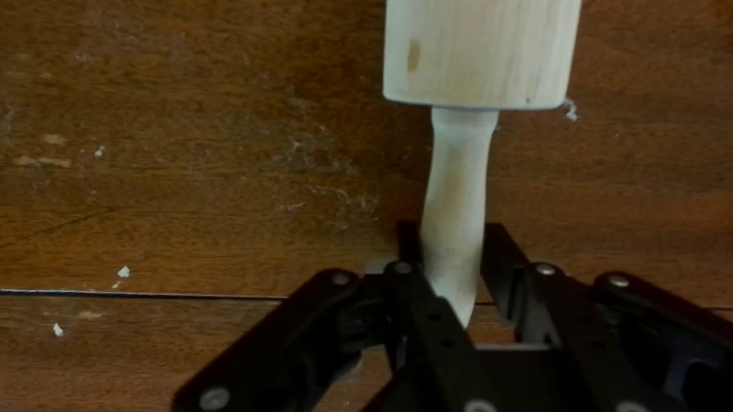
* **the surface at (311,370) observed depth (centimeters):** 10
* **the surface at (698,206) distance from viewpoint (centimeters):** 19
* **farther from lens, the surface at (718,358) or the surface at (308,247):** surface at (308,247)
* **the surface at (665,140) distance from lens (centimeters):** 18
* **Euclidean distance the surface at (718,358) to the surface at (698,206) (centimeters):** 13
